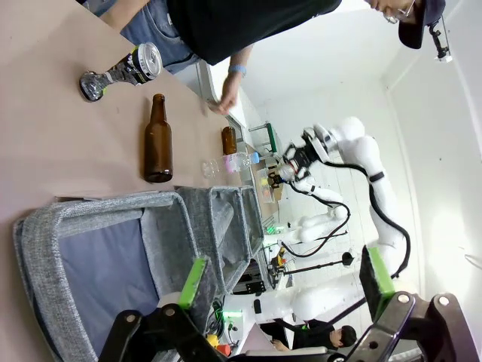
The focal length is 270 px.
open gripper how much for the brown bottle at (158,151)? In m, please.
0.053 meters

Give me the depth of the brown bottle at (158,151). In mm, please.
497 millimeters

